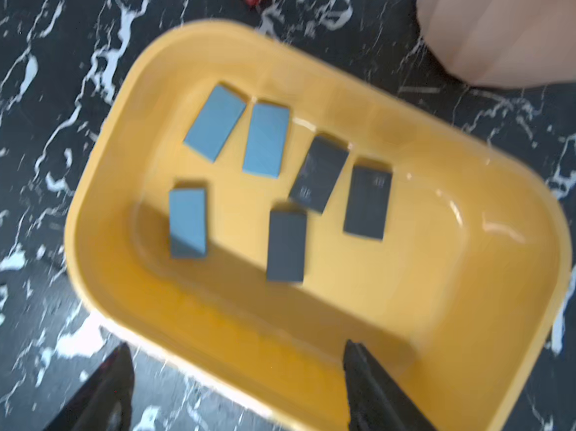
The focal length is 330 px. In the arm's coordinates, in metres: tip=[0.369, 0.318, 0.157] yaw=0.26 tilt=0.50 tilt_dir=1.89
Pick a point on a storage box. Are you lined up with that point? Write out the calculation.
Storage box: pixel (449, 282)
Spot straight below the gripper: (251, 257)
Gap right in the picture ≈ 0.133 m
Gap up in the picture ≈ -0.013 m
Picture right, in the arm's axes = (cos(yaw), sin(yaw)) = (cos(0.26), sin(0.26)) = (0.966, 0.257)
Picture up, in the arm's axes = (-sin(yaw), cos(yaw)) = (-0.257, 0.966)
Move = gap right * picture right + gap up * picture up = 0.133 * (0.966, 0.257) + (-0.013) * (-0.257, 0.966) = (0.132, 0.022) m
New position = tip + move = (0.369, 0.318) + (0.132, 0.022) = (0.501, 0.340) m
Distance to move = sqrt(0.132^2 + 0.022^2) = 0.134 m
Lined up (within 0.02 m)? 0.134 >= 0.02, so no
